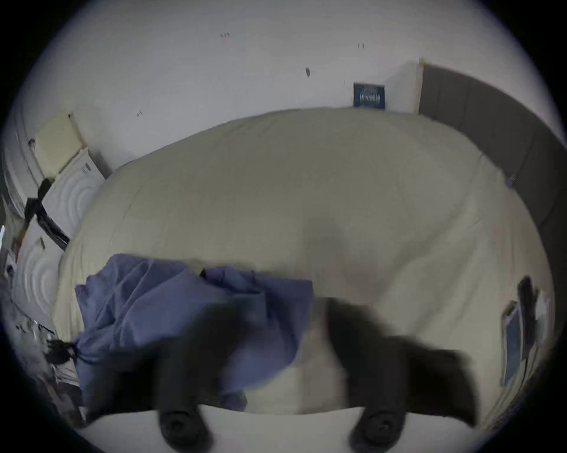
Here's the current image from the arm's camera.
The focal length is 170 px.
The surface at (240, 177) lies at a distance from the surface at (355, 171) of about 220 millimetres.
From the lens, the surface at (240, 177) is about 319 millimetres away.
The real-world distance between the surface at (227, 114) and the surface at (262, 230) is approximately 787 millimetres.
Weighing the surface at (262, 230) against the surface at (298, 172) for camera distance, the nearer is the surface at (262, 230).
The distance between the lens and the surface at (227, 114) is 698 millimetres.
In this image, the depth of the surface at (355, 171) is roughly 276 millimetres.
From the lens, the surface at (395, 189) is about 234 millimetres away.
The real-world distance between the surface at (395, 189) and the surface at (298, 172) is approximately 176 millimetres.
